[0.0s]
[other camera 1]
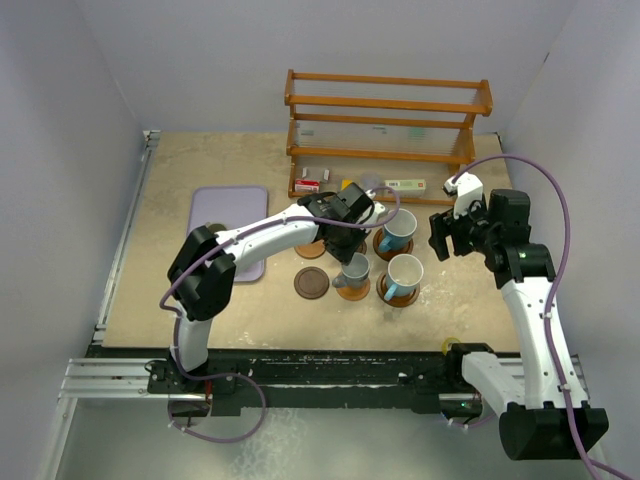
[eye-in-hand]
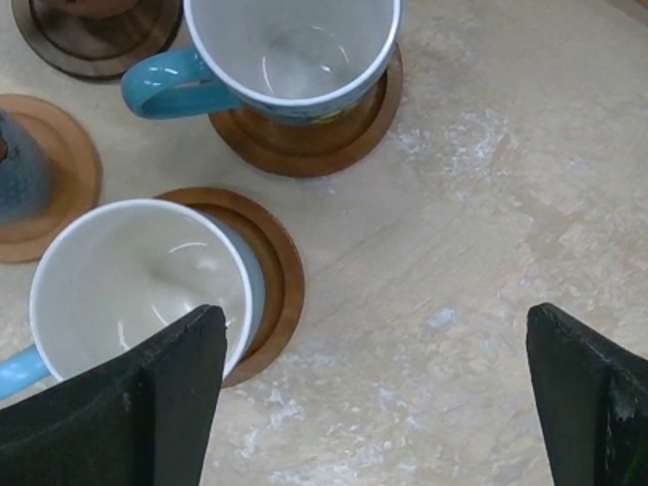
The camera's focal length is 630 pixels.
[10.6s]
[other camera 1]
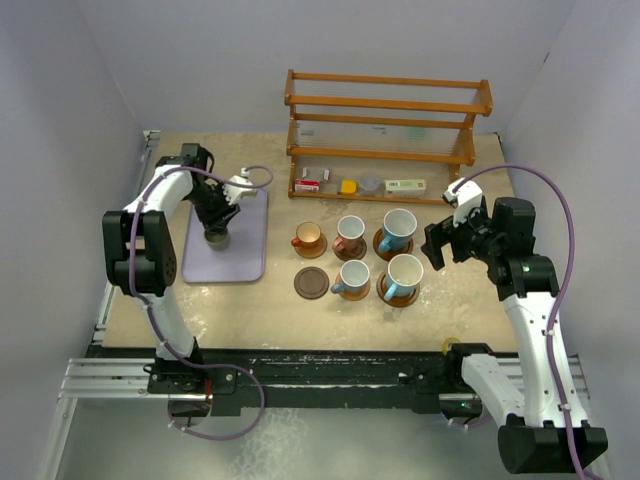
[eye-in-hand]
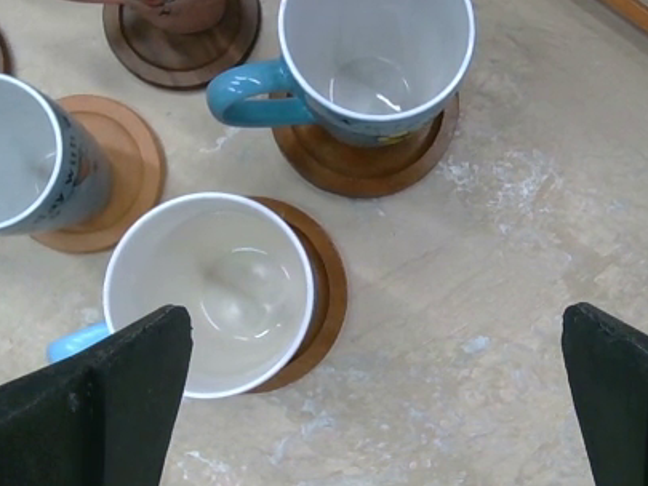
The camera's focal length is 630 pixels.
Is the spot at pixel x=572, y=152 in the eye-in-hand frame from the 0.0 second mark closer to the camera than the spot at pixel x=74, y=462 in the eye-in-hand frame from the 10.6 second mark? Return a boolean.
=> false
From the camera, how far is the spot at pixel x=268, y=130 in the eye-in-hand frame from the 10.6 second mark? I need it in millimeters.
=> 372 millimeters
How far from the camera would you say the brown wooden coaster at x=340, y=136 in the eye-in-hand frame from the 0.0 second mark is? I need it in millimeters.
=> 346 millimeters
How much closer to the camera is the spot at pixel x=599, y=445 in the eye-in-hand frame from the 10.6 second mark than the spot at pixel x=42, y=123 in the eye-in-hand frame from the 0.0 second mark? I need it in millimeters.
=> 230 millimeters
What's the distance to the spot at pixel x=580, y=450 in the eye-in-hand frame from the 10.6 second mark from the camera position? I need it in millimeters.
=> 352 millimeters
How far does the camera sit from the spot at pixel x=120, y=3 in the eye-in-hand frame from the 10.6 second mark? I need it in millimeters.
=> 346 millimeters
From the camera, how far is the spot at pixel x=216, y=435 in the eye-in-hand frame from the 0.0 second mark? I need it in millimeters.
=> 353 millimeters
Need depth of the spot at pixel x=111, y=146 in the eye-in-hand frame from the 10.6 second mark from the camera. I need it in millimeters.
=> 368 millimeters
